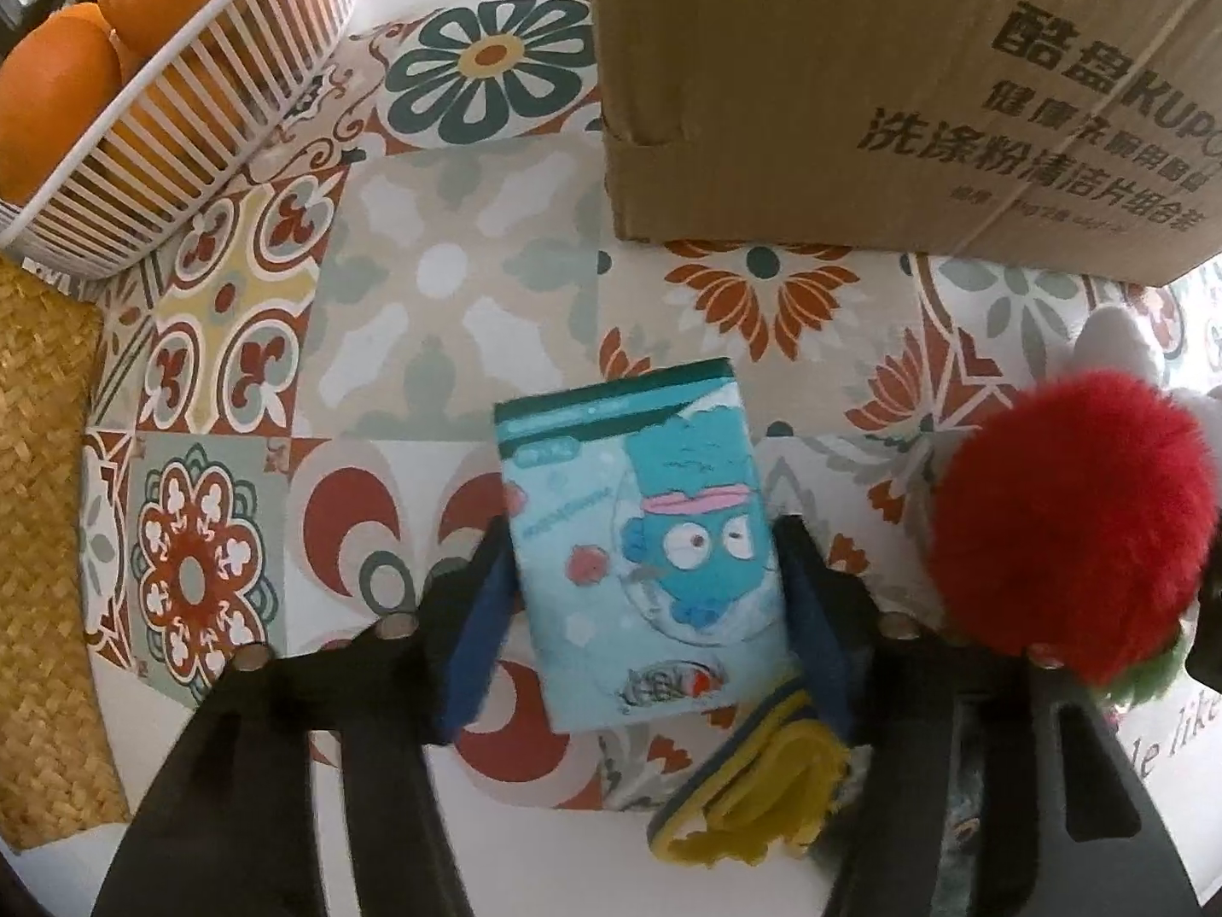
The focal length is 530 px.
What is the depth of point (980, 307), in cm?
14.0
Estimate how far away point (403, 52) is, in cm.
17.2
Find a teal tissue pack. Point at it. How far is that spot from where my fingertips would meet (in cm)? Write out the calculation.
Where the fingertips would meet: pixel (645, 530), depth: about 13.1 cm
Teal tissue pack: pixel (649, 577), depth: about 9.7 cm
Forward = object depth - fingertip depth = 9.7 - 13.1 = -3.4 cm
Right of the fingertips: about 0.1 cm
Down from the fingertips: about 0.1 cm
Straight-line distance = sqrt(forward^2 + right^2 + down^2) = sqrt((-3.4)^2 + 0.1^2 + 0.1^2) = 3.4 cm
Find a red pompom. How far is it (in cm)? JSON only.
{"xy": [1076, 511], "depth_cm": 6.9}
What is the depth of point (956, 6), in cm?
5.5
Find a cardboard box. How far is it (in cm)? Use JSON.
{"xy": [1015, 37], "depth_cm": 5.7}
